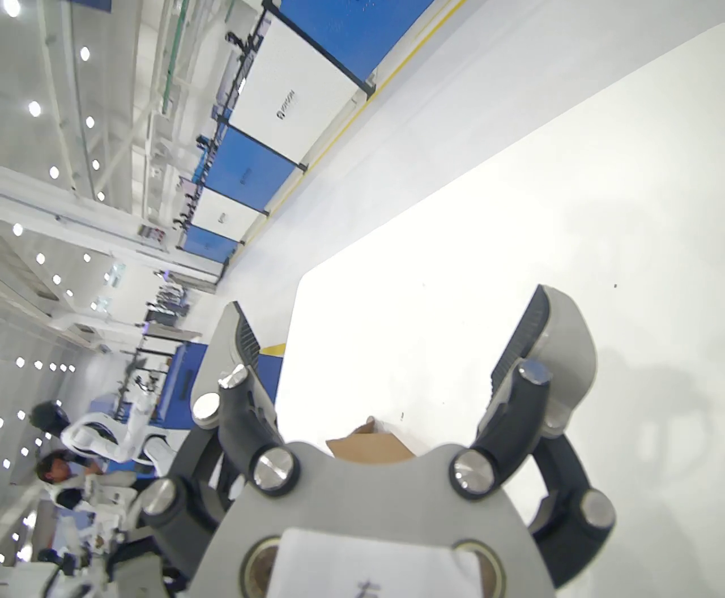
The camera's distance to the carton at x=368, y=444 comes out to 1.2 feet.
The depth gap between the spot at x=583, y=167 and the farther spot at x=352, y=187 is 6.9 feet.
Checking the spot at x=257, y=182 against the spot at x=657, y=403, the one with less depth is the spot at x=657, y=403.
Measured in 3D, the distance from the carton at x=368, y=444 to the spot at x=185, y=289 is 21.4 feet.
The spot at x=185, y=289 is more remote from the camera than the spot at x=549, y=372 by 18.1 feet.
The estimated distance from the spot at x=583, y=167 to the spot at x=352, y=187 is 7.4 feet.
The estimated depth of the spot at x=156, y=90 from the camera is 12.5 feet.
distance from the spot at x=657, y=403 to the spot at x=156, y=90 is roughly 19.0 feet
